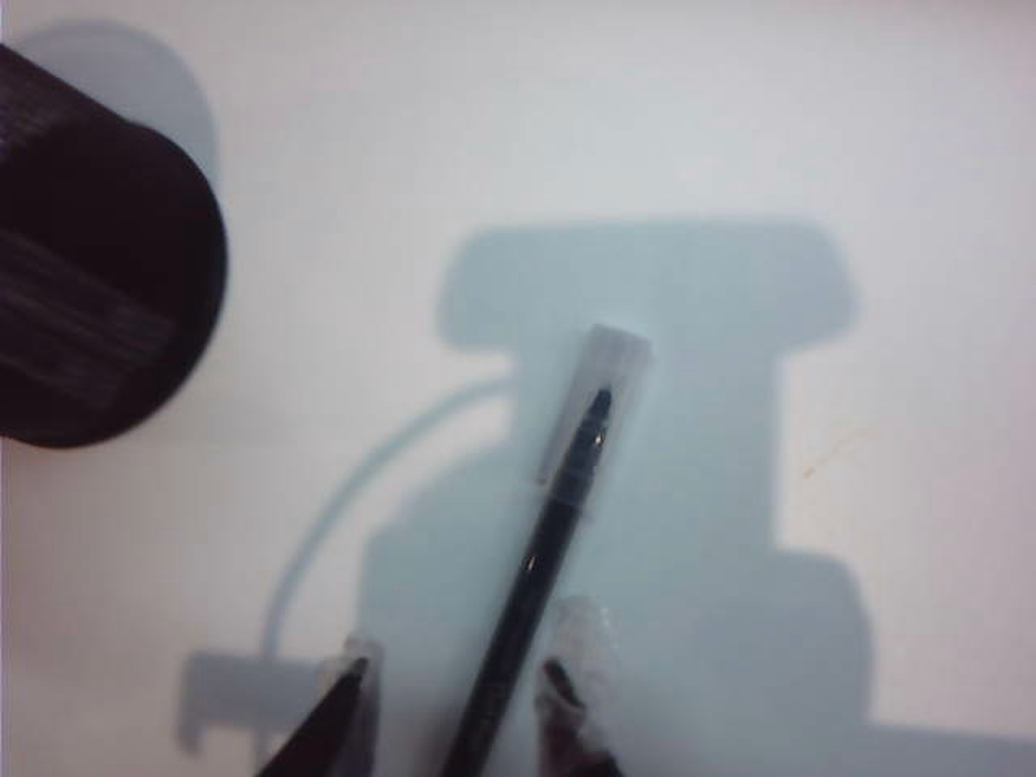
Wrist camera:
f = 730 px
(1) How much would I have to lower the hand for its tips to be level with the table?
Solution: 59 mm
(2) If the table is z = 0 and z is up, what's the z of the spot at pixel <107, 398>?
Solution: 15 mm
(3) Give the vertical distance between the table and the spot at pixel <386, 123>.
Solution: 0 mm
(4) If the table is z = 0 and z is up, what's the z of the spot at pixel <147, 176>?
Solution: 17 mm
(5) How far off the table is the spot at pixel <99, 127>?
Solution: 28 mm
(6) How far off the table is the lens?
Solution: 154 mm
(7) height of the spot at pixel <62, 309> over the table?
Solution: 33 mm
